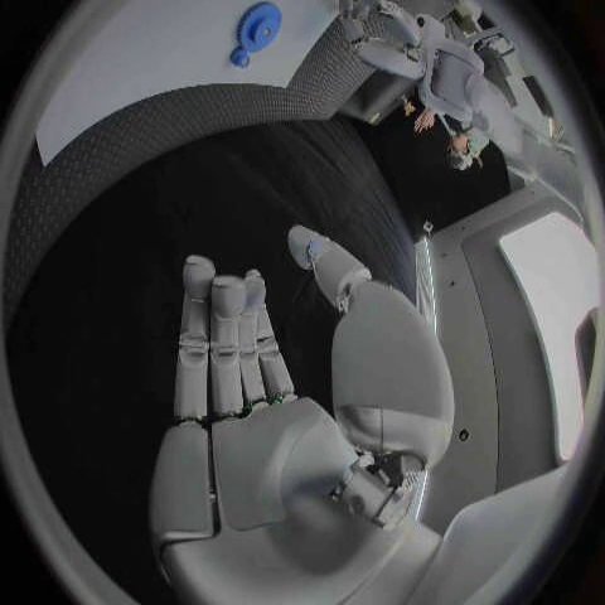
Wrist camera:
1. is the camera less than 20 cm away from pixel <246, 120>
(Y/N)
N
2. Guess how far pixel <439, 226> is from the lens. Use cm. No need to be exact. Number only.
228
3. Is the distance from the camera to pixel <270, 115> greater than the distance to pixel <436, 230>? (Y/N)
N
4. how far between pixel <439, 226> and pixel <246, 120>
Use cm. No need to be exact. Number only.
339
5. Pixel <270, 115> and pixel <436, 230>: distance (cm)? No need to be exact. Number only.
334
